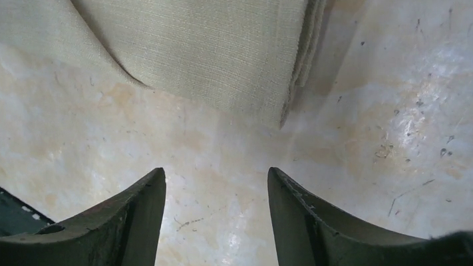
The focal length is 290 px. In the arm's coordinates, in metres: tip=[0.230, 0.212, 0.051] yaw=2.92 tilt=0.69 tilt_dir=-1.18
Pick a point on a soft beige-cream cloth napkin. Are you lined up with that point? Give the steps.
Soft beige-cream cloth napkin: at (203, 34)
Spot straight below the gripper: (244, 147)
Error right in the picture ≈ -0.020 m
Error up in the picture ≈ 0.068 m
Picture right, in the arm's axes = (cos(yaw), sin(yaw)) = (cos(2.92), sin(2.92)) = (-0.976, 0.220)
Picture up, in the arm's axes = (-sin(yaw), cos(yaw)) = (-0.220, -0.976)
Move = error right * picture right + error up * picture up = -0.020 * (-0.976, 0.220) + 0.068 * (-0.220, -0.976) = (0.005, -0.071) m
Target = tip + move = (0.230, 0.212) + (0.005, -0.071) = (0.235, 0.141) m
Distance to move = sqrt(0.005^2 + (-0.071)^2) = 0.071 m
Lined up (within 0.02 m)? 0.071 >= 0.02, so no
